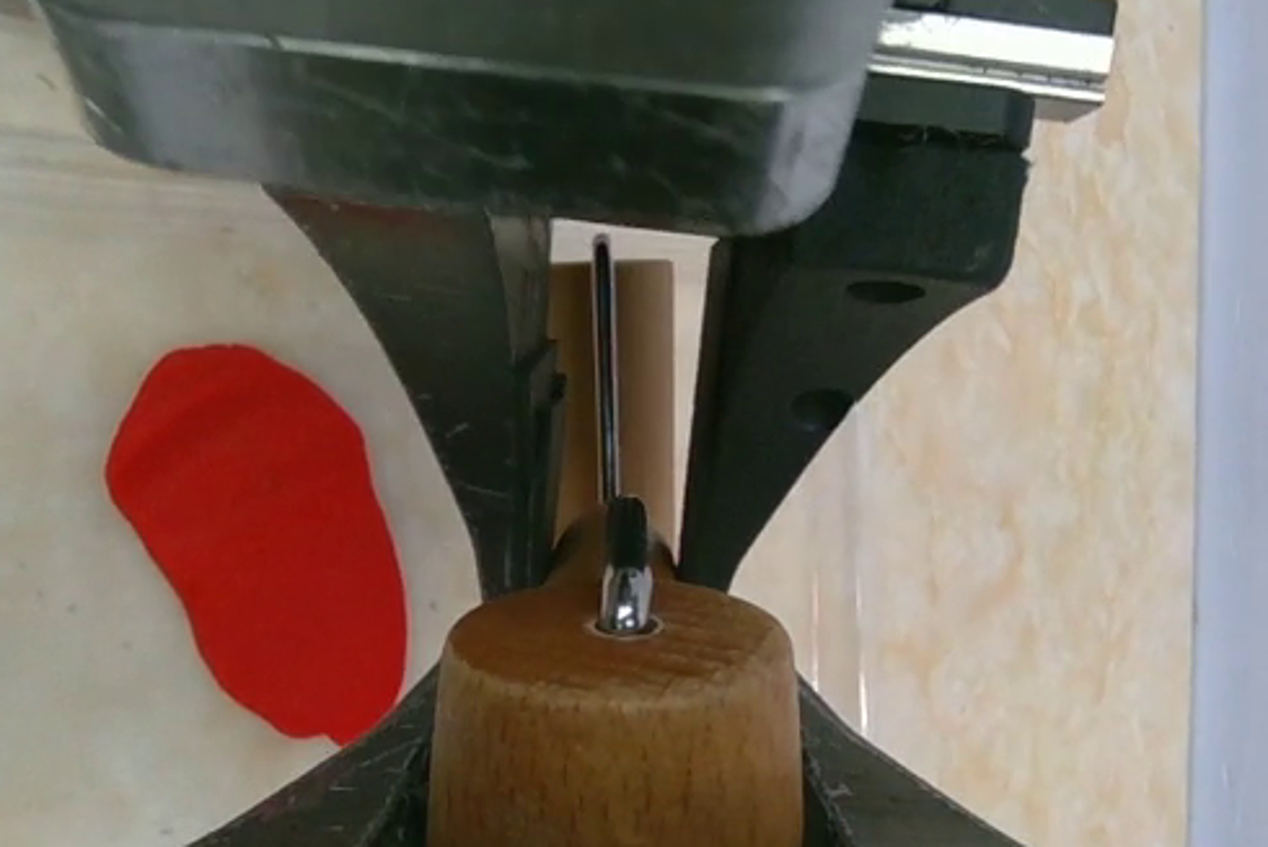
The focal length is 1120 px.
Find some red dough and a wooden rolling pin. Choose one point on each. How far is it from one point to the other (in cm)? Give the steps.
Red dough: pixel (241, 485), depth ≈ 32.0 cm
Wooden rolling pin: pixel (614, 757), depth ≈ 8.6 cm
Offset across the image ≈ 11.7 cm
Depth offset = 32.0 − 8.6 = 23.4 cm
Total distance = √(offset across the image² + depth offset²) = √(11.7² + 23.4²) = 26.2 cm
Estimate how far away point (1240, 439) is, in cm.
61.5
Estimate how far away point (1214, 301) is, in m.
0.613
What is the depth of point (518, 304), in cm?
13.4
